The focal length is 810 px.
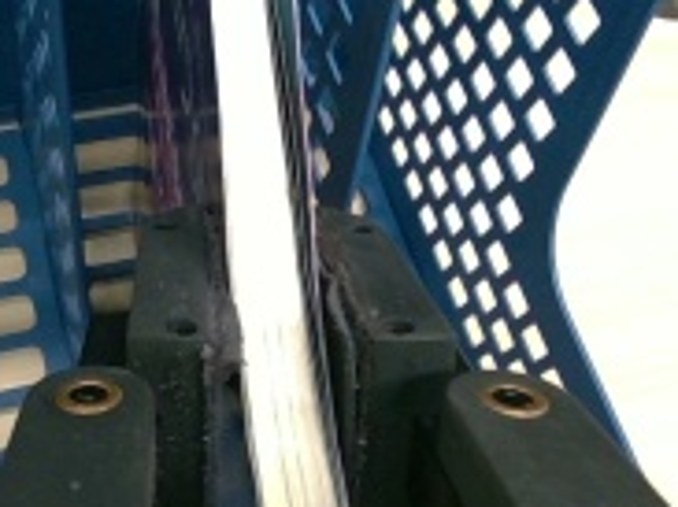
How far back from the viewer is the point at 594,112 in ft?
0.885

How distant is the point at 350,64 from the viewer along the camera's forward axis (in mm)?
227

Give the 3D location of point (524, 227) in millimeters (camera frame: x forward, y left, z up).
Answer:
(312, -66, 10)

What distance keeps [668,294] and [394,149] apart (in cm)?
15.5

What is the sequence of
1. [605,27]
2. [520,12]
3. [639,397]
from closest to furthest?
[605,27], [520,12], [639,397]

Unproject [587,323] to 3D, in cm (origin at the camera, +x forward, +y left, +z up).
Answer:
(41.0, -11.4, -3.3)

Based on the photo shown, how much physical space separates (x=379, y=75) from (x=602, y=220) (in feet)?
0.841

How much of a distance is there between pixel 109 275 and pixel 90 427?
0.967 feet

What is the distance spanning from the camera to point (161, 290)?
8.8 centimetres

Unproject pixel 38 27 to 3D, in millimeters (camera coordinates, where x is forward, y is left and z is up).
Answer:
(200, 78, 59)

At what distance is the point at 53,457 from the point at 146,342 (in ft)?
0.060

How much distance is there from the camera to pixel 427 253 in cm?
37.8

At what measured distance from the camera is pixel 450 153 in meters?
0.352

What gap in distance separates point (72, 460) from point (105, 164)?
0.327m

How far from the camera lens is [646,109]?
480 mm

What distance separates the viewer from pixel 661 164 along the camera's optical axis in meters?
0.465

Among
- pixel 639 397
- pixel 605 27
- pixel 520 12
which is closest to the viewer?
pixel 605 27

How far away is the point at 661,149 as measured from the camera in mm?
470

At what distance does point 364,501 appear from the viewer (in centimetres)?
8.5

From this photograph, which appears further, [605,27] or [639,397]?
[639,397]

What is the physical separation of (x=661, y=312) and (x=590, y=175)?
7.8cm

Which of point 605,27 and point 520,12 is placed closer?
point 605,27
